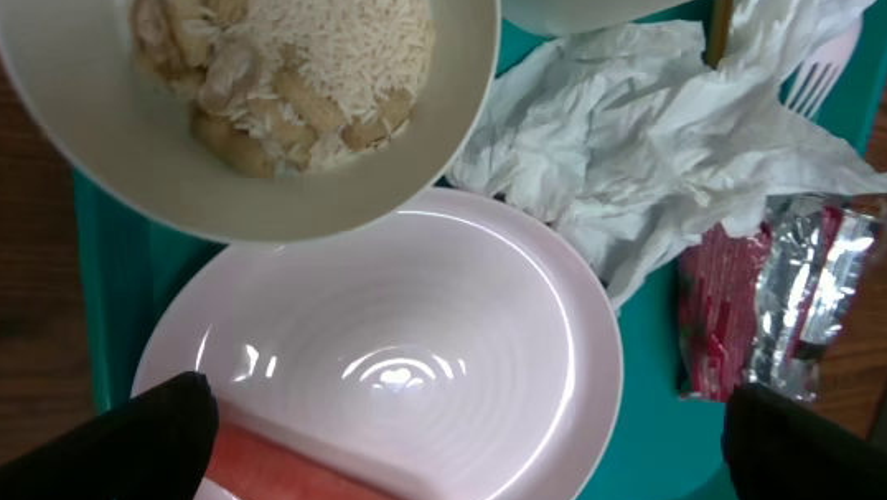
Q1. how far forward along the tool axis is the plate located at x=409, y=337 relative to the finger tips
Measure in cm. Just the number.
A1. 10.1

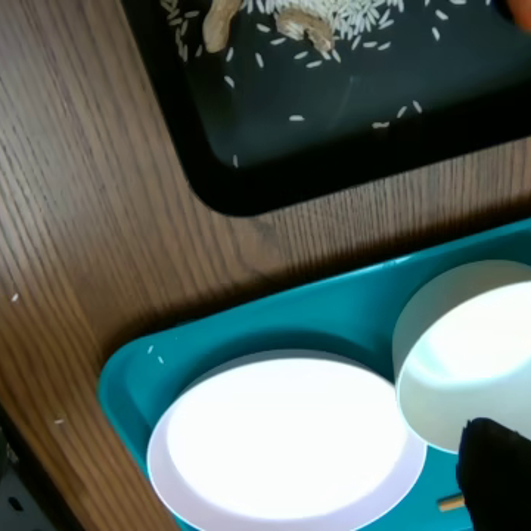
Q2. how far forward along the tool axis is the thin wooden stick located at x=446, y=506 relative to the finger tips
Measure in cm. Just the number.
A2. 18.3

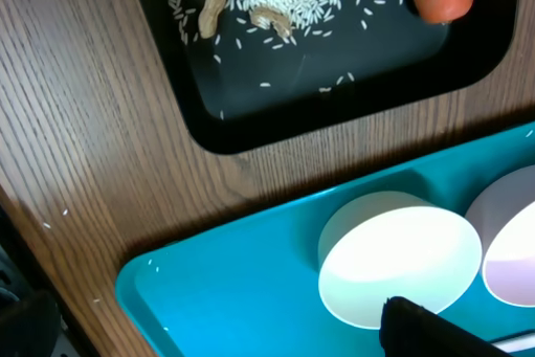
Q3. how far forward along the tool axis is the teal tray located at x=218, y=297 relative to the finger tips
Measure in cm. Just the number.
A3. 17.9

